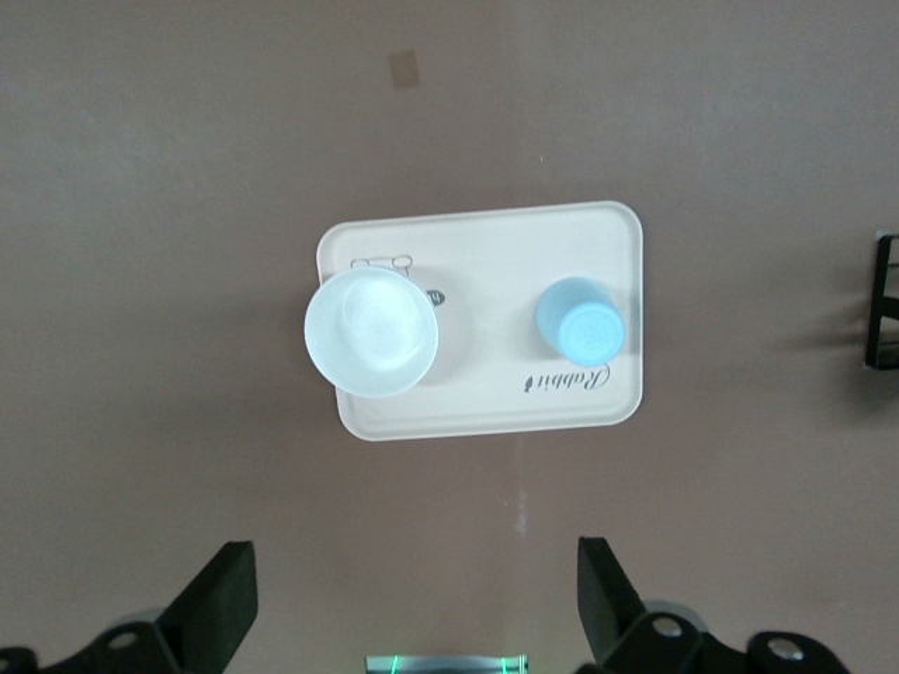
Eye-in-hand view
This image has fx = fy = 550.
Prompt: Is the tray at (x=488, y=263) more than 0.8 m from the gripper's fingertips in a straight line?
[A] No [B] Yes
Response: A

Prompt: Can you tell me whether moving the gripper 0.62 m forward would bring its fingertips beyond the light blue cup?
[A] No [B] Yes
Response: B

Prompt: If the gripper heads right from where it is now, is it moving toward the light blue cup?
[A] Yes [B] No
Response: A

